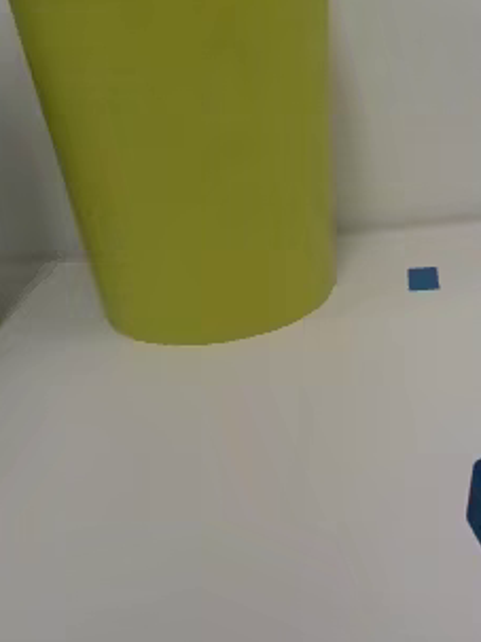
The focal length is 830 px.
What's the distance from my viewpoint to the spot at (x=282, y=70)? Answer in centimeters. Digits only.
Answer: 45.2
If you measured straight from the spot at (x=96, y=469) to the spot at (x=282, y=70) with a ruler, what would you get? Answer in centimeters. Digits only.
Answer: 23.4
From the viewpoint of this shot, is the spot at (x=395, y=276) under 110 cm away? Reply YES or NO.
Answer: YES.
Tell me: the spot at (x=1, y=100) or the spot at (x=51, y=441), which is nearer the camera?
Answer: spot at (x=51, y=441)
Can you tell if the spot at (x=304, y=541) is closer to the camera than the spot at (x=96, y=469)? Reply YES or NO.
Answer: YES.
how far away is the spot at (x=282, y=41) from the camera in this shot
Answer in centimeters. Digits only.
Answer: 44.5
